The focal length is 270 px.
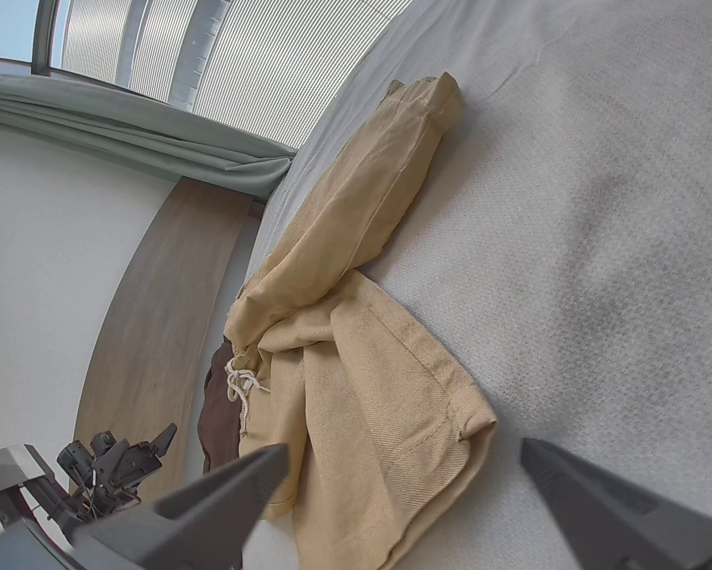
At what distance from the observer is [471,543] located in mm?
65

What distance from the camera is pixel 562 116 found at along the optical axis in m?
0.084

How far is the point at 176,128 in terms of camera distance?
3.381 ft

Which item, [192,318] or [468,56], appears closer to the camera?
[468,56]

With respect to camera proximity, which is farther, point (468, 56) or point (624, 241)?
point (468, 56)

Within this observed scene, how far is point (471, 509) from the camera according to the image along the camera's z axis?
7.1cm

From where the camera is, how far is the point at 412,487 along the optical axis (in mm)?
83

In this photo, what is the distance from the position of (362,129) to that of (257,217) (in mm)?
1217

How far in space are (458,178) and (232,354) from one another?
54.1 centimetres

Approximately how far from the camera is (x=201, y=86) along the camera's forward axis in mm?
958

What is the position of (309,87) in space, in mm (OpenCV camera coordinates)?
(-223, -835, 1051)

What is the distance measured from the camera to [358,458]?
12.8cm

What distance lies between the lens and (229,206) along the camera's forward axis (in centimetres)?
131.5

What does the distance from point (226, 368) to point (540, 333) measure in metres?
0.454

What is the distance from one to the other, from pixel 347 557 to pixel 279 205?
2.825ft

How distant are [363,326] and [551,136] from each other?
0.132 m

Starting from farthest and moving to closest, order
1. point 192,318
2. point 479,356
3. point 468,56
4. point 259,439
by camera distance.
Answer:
point 192,318
point 259,439
point 468,56
point 479,356

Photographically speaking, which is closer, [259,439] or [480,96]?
[480,96]

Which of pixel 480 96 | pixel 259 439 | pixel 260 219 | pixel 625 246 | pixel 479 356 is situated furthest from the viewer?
pixel 260 219

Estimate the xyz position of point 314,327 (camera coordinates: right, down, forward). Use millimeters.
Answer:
(-31, 31, 205)

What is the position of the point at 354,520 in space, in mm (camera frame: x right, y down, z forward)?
(-5, 118, 111)

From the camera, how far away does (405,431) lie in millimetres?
98

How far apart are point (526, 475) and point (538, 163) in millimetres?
114
